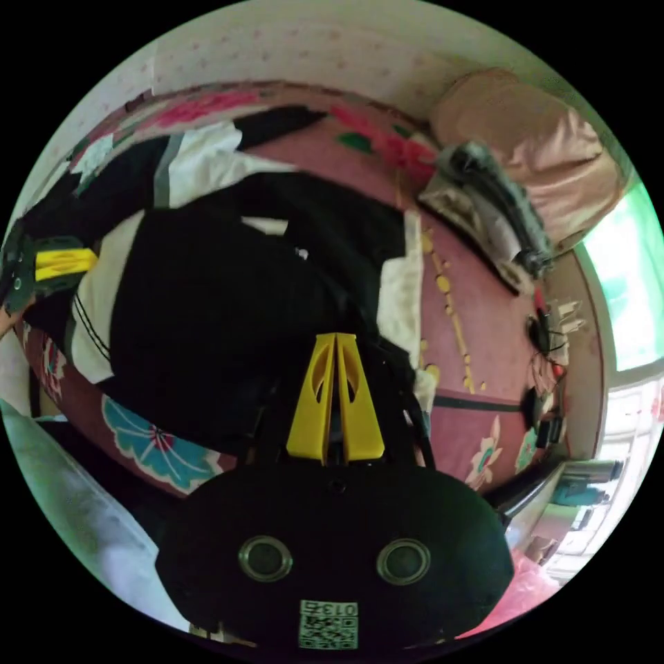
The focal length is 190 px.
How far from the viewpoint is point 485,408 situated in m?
0.31

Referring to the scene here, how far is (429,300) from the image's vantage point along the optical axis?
31.6cm

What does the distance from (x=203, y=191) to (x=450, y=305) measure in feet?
1.62

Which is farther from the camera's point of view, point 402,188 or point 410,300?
point 402,188

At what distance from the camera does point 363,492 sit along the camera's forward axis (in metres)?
0.04

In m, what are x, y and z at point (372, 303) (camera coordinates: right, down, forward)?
(0.052, -0.045, 0.253)

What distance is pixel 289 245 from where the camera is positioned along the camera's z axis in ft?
0.76

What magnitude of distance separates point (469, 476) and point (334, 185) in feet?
2.07

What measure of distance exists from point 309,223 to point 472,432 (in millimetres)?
456

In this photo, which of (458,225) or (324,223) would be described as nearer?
(324,223)

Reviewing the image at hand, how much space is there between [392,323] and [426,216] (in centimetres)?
34.1

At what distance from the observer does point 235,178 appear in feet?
0.80

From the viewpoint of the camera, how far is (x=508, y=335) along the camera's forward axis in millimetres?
376

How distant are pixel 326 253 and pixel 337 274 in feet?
0.11

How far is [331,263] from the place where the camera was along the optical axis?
0.25m

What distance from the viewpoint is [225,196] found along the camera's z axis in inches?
9.28

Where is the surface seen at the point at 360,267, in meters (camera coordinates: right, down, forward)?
(0.038, -0.098, 0.258)

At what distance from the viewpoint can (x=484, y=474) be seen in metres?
0.29

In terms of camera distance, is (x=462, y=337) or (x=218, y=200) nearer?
(x=218, y=200)

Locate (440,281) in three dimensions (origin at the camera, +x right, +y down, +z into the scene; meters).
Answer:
(0.210, -0.111, 0.338)

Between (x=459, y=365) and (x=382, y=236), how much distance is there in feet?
0.85
